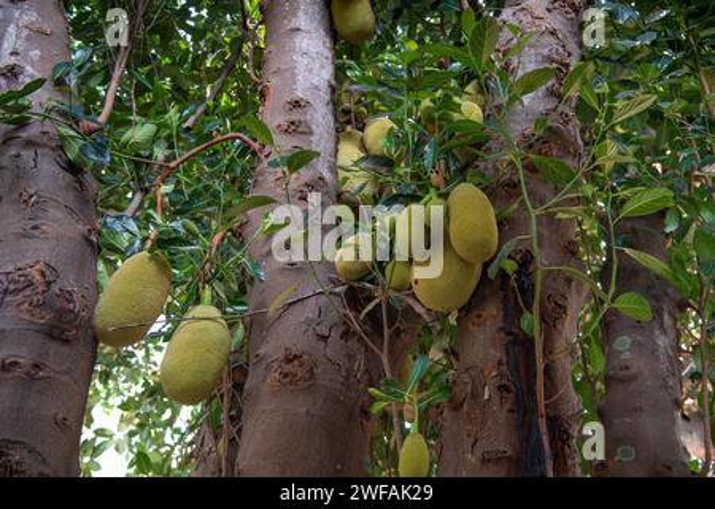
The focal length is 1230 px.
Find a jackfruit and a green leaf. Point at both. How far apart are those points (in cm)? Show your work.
Jackfruit: pixel (196, 357), depth ≈ 352.6 cm
Green leaf: pixel (647, 202), depth ≈ 343.1 cm
Difference in the image plane ≈ 134.2 cm
Depth difference = 352.6 − 343.1 = 9.5 cm
Distance = √(difference in the image plane² + depth difference²) = √(134.2² + 9.5²) = 134.5 cm
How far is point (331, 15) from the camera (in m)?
4.749
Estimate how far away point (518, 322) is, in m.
3.321
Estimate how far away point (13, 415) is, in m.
3.257
